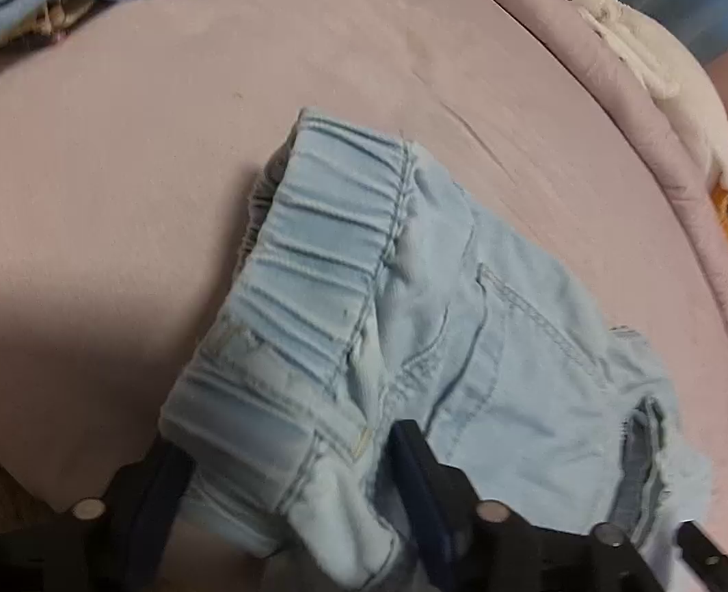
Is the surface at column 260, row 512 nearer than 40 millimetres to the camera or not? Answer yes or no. no
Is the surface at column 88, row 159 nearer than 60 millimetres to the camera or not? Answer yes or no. no
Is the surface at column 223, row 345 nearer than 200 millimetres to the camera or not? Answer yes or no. yes
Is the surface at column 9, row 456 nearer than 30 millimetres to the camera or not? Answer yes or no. no
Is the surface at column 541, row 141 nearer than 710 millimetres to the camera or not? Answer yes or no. yes
